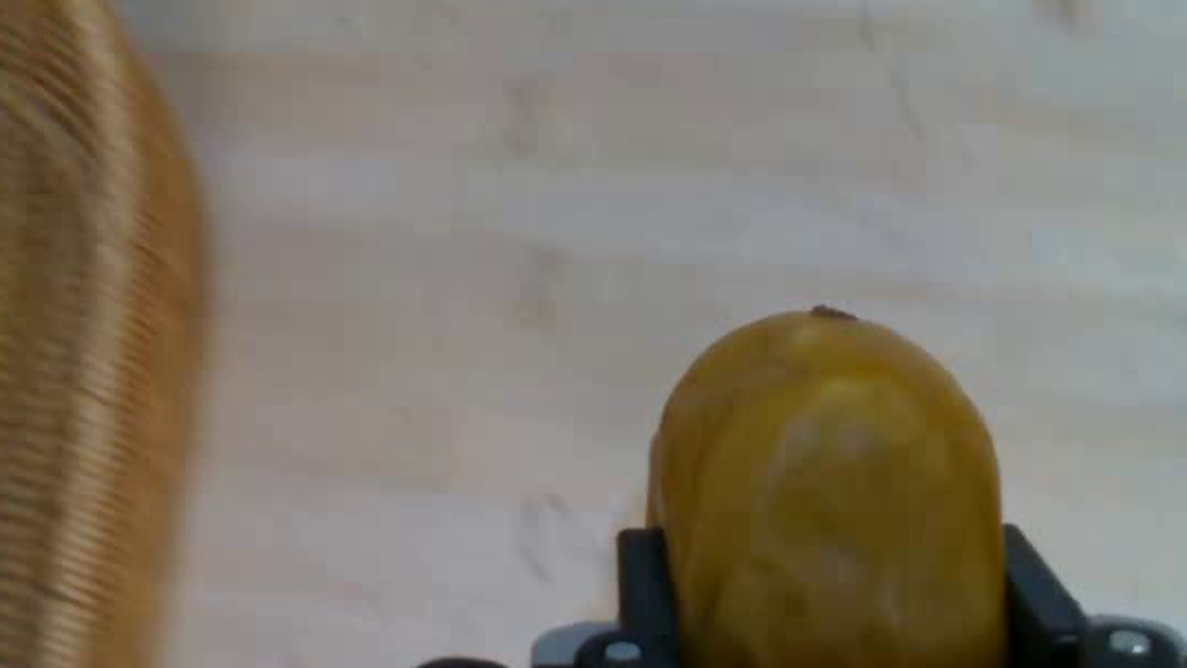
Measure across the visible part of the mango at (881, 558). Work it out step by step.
Actual span ≈ 3.9 cm
Edge pixels: (672, 561), (1003, 557)
Span in pixels = √((1003 − 672)² + (561 − 557)²) = 331 px
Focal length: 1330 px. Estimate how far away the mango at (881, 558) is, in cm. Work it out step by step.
Distance from the camera = focal length × actual span / span in pixels = 1330 × 3.9 / 331 = 15.7 cm
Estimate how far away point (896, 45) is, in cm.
36.6
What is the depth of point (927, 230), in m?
0.35
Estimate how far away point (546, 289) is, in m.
0.37
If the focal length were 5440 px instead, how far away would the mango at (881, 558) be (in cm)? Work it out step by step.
Distance from the camera = focal length × actual span / span in pixels = 5440 × 3.9 / 331 = 64.1 cm
